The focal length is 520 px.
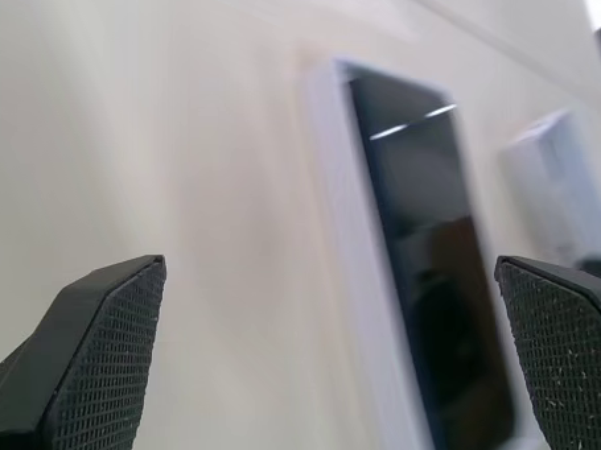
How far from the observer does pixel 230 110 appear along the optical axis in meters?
0.17

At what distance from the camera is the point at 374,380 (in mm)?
177

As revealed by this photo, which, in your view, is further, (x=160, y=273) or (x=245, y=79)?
(x=245, y=79)

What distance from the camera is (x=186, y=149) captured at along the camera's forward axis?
0.496ft

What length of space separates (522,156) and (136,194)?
0.24m

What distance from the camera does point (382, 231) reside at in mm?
182

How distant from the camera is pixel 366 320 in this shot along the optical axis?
0.18m

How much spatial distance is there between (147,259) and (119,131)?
0.06 meters

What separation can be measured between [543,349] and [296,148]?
0.11 meters

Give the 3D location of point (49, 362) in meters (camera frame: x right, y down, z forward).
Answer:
(-0.030, 0.017, 0.062)

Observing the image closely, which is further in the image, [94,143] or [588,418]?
[94,143]

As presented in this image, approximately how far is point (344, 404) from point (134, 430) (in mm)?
97

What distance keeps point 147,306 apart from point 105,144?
0.06 m

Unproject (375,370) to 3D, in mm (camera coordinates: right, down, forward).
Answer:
(25, 49, 176)

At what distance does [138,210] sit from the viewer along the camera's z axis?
0.14 metres

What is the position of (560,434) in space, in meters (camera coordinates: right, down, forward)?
(0.041, 0.033, 0.082)

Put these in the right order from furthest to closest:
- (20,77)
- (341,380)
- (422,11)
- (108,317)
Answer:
(422,11) > (341,380) > (20,77) > (108,317)

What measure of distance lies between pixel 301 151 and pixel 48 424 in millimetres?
140

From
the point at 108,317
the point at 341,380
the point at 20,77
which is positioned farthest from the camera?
the point at 341,380

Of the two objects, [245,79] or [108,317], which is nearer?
[108,317]

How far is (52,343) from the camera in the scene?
0.06 metres

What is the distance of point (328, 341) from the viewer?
6.70 inches

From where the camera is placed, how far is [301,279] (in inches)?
6.67
